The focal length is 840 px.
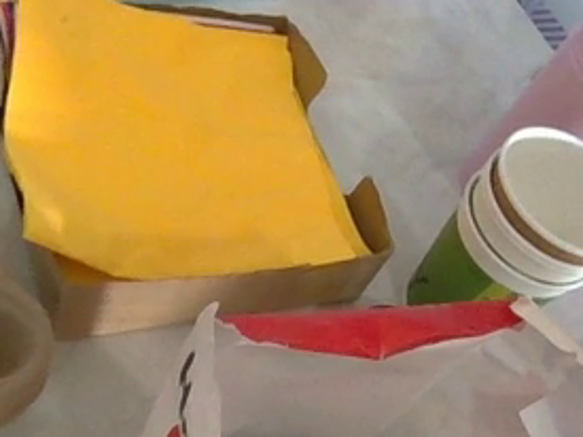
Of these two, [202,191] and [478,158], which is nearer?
[202,191]

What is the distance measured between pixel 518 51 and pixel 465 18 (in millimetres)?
58

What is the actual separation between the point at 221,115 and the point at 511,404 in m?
0.333

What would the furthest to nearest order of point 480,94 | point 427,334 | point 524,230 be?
point 480,94 → point 524,230 → point 427,334

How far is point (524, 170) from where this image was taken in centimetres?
46.5

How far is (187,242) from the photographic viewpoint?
0.489 metres

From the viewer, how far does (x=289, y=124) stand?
580 mm

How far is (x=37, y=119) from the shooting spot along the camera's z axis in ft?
1.604

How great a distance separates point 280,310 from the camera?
1.725 feet

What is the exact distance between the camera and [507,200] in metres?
0.450

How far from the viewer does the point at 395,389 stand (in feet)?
0.977

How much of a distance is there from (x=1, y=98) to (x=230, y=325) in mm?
393

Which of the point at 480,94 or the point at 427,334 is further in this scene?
the point at 480,94

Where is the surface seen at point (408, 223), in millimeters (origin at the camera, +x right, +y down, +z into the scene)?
(84, 5, 617)

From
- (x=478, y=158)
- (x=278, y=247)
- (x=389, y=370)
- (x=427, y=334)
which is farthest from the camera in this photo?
(x=478, y=158)

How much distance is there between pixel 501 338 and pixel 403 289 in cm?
31.9

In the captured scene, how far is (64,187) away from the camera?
467mm

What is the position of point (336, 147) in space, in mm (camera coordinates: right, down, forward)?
(33, -52, 636)

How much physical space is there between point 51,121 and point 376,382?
0.948 ft

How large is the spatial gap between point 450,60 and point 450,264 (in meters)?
0.305

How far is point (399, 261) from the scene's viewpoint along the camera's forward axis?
59.0cm

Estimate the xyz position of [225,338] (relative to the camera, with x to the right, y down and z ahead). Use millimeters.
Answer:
(-17, 31, 215)
